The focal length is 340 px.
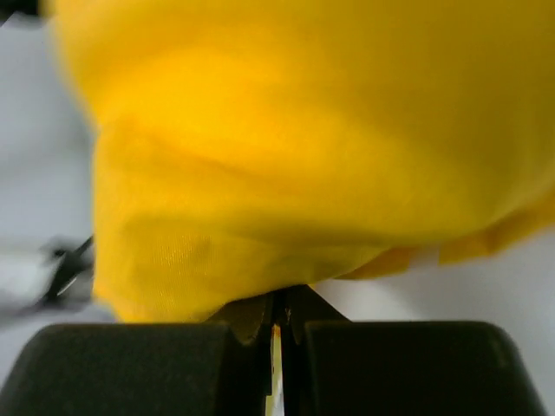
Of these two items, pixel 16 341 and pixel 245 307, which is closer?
pixel 245 307

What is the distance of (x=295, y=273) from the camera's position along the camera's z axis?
0.10m

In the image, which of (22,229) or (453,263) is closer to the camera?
(453,263)

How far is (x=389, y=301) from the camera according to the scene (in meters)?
0.23

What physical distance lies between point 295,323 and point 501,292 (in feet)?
0.48

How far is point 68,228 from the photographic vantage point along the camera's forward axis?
2.488 feet

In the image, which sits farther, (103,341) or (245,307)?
(245,307)

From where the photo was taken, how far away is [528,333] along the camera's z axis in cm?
16.6

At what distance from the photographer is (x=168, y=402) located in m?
0.03

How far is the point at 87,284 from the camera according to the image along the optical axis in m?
0.41

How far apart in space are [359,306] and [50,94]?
66.6 cm

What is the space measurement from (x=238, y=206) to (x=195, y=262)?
18 mm

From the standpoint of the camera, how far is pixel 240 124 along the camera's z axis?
0.282 ft

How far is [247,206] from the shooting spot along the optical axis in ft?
0.28

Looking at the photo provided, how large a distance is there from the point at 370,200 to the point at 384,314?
16.2 cm

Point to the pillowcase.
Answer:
[303,147]

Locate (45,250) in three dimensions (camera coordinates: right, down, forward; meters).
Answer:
(-0.284, 0.049, 0.405)

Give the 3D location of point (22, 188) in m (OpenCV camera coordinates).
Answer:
(-0.509, -0.043, 0.663)
